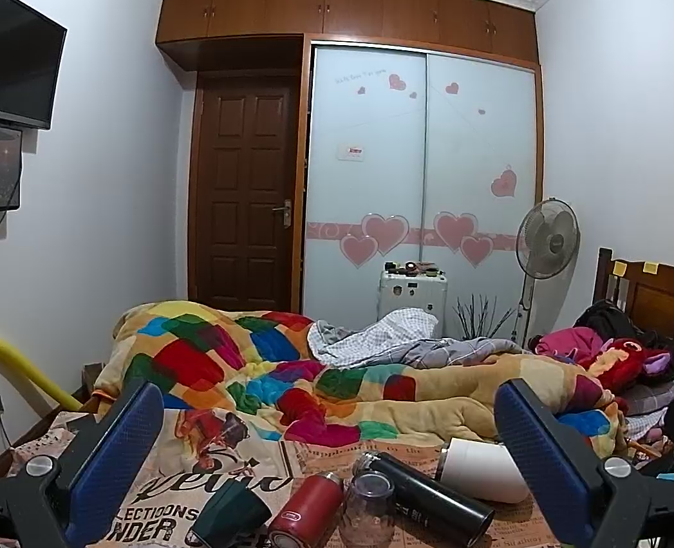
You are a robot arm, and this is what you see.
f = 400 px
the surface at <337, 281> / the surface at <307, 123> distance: 0.98 m.
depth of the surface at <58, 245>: 1.45 m.
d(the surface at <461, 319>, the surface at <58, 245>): 2.29 m.
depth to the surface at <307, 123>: 2.26 m.
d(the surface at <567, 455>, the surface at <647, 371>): 1.30 m.
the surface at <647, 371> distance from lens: 0.94 m.
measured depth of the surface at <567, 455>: 0.08 m.
